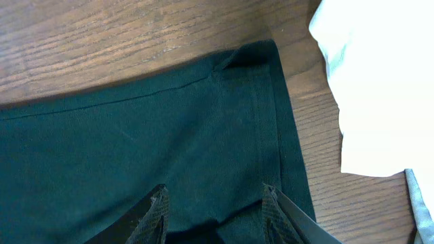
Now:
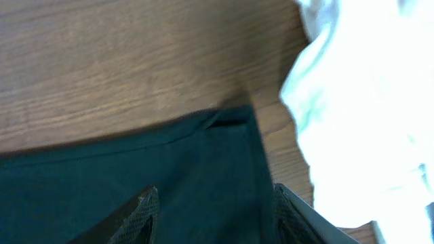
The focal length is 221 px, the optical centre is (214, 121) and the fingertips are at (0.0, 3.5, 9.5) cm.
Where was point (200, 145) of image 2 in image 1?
[216, 88]
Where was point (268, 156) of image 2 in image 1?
[293, 101]
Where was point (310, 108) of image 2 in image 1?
[343, 46]
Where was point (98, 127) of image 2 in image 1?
[103, 72]
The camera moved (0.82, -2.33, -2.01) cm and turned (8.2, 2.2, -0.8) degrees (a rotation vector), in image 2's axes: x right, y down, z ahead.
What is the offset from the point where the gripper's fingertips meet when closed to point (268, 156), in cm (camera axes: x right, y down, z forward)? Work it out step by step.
Match in image 1: (293, 101)
Lens distortion: small
Without the rotation = (293, 101) rotated by (-8.2, -2.2, 0.8) degrees = (283, 134)
Disparity in y = 134 - 156 = -22 px
Pixels from centre = 134 - 121 = 13 px
Depth = (focal length · move down - pixels from centre · move ahead) / disparity = (221 · (-2.33) - 13 · (-2.01)) / (-22) = (-514.93 - (-26.13)) / (-22) = -488.8 / (-22) = 22.2 cm
Right of the camera = (x - centre x) · depth / focal length = (268 - 214) · 22.2 / 221 = 5.4 cm
Down from the camera = (y - centre y) · depth / focal length = (156 - 121) · 22.2 / 221 = 3.5 cm
From the fingertips = (right, down, depth) - fingertips = (5.4, 3.5, 22.2) - (0.0, 3.5, 9.5) = (5.4, 0.0, 12.7) cm
Between the fingers? no
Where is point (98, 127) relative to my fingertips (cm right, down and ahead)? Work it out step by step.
Match in image 1: (103, 72)
Lens distortion: small
Without the rotation = (103, 72) rotated by (-8.2, -2.2, 0.8) degrees = (95, 102)
Disparity in y = 102 - 127 = -25 px
Pixels from centre = 102 - 121 = -19 px
Depth = (focal length · move down - pixels from centre · move ahead) / disparity = (221 · (-2.33) - (-19) · (-2.01)) / (-25) = (-514.93 - 38.19) / (-25) = -553.12 / (-25) = 22.1 cm
Right of the camera = (x - centre x) · depth / focal length = (98 - 214) · 22.1 / 221 = -11.6 cm
Down from the camera = (y - centre y) · depth / focal length = (127 - 121) · 22.1 / 221 = 0.6 cm
From the fingertips = (right, down, depth) - fingertips = (-11.6, 0.6, 22.1) - (0.0, 3.5, 9.5) = (-11.6, -2.9, 12.6) cm
Between the fingers? no
